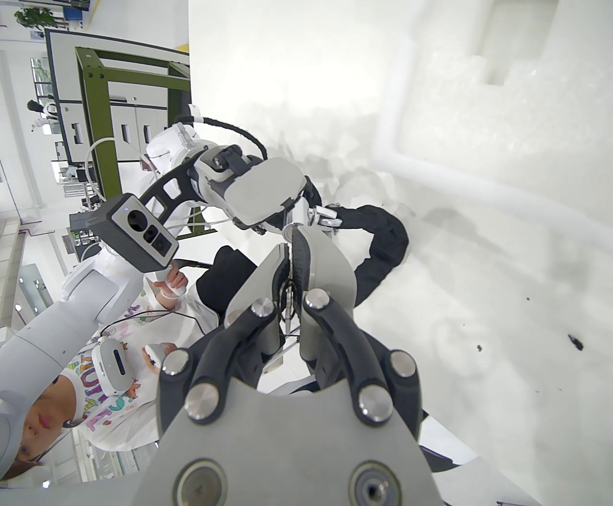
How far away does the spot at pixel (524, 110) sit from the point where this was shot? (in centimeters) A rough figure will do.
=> Estimated at 12 centimeters.
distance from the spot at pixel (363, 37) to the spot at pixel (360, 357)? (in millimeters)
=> Looks like 280 millimeters.
